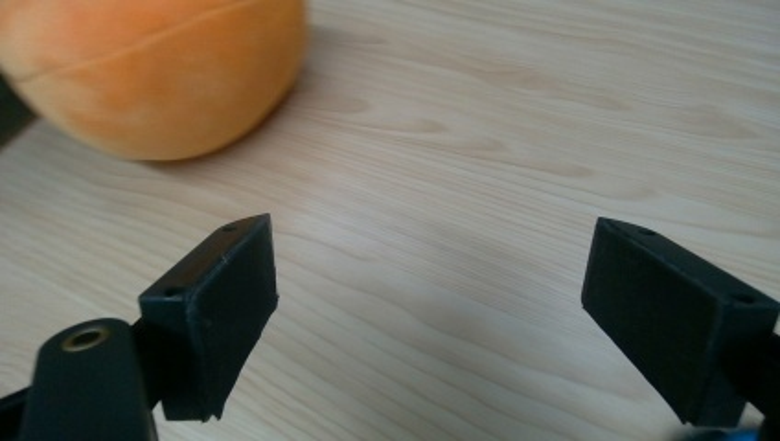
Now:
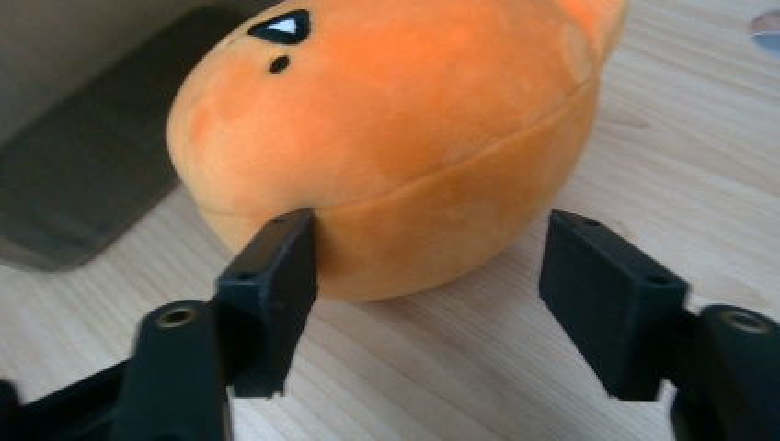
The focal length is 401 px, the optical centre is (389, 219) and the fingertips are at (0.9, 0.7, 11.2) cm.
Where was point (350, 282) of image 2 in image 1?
[129, 114]
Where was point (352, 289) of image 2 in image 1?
[138, 110]
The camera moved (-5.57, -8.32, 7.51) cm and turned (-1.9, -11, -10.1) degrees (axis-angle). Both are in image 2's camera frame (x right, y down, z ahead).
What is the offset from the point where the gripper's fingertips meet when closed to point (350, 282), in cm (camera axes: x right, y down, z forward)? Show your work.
Same point in image 1: (129, 114)
Lens distortion: small
Corrected for the turn = (129, 114) rotated by (1.9, 11, 10.1) degrees = (246, 76)
Shift in y = 76 - 282 = -206 px
Pixels from centre = 76 - 219 = -143 px
Depth = (focal length * move down - pixels from centre * move ahead) / shift = (401 * (-8.32) - (-143) * 7.51) / (-206) = (-3336.32 - (-1073.93)) / (-206) = -2262.39 / (-206) = 11.0 cm
Right of the camera = (x - centre x) * depth / focal length = (350 - 389) * 11.0 / 401 = -1.1 cm
Down from the camera = (y - centre y) * depth / focal length = (282 - 219) * 11.0 / 401 = 1.7 cm
Offset = (right, down, depth) - fingertips = (-1.1, 1.7, 11.0) - (0.9, 0.7, 11.2) = (-2.0, 1.0, -0.2) cm
Between the fingers? yes
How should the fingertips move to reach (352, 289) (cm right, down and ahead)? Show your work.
Same point in image 1: (138, 110)
Lens distortion: small
Corrected for the turn = (138, 110) rotated by (1.9, 11, 10.1) degrees = (254, 73)
Shift in y = 73 - 289 = -216 px
Pixels from centre = 73 - 219 = -146 px
Depth = (focal length * move down - pixels from centre * move ahead) / shift = (401 * (-8.32) - (-146) * 7.51) / (-216) = (-3336.32 - (-1096.46)) / (-216) = -2239.86 / (-216) = 10.4 cm
Right of the camera = (x - centre x) * depth / focal length = (352 - 389) * 10.4 / 401 = -1.0 cm
Down from the camera = (y - centre y) * depth / focal length = (289 - 219) * 10.4 / 401 = 1.8 cm
Offset = (right, down, depth) - fingertips = (-1.0, 1.8, 10.4) - (0.9, 0.7, 11.2) = (-1.9, 1.1, -0.8) cm
Between the fingers? yes
